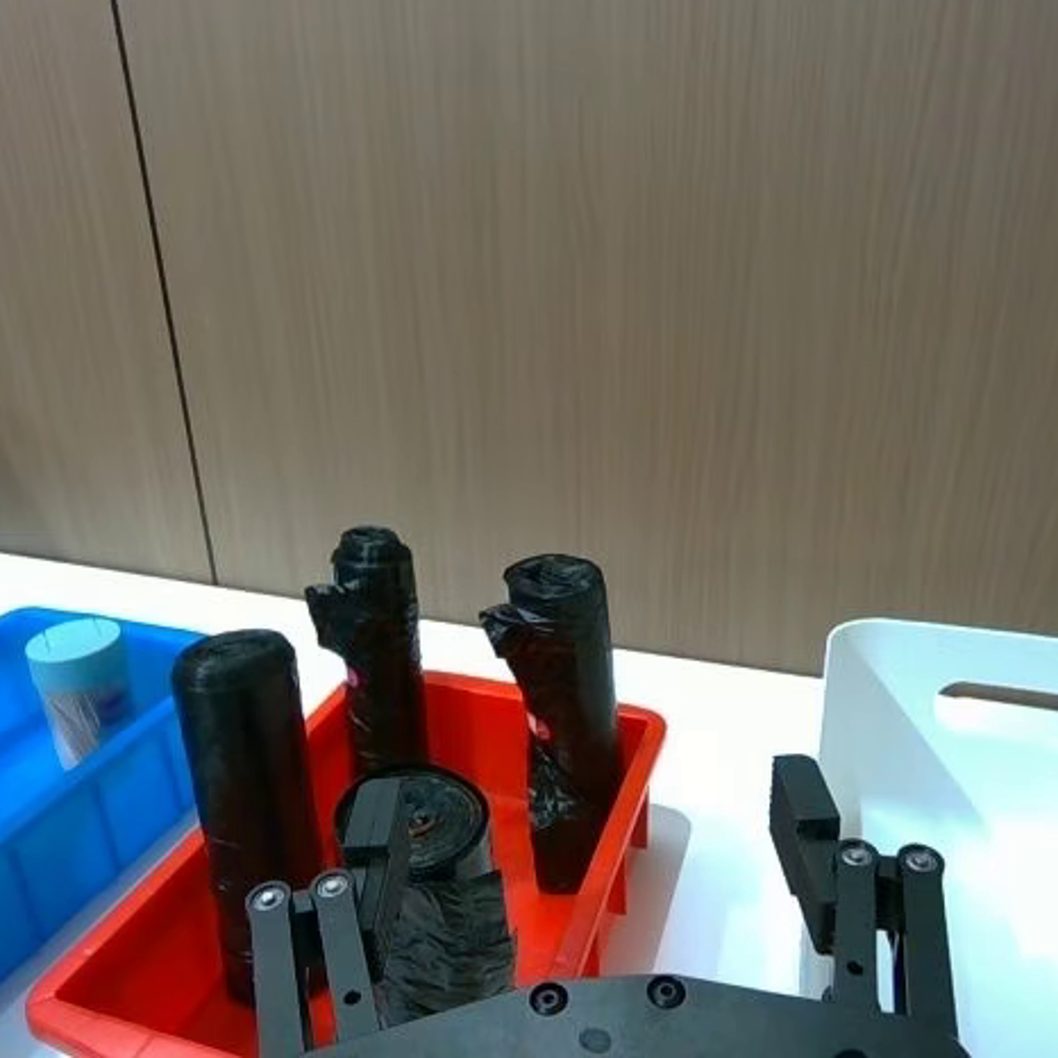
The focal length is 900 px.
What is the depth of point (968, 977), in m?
0.392
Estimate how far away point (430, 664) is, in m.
0.656
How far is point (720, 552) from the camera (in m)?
0.623
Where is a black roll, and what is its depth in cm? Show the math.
Location: (237, 682)
Edges: (200, 823), (314, 806)
Span in pixels = √((314 - 200)² + (823 - 806)²) = 115 px
Actual span ≈ 4.3 cm
Depth = focal length × actual span / span in pixels = 900 × 4.3 / 115 = 33.7 cm
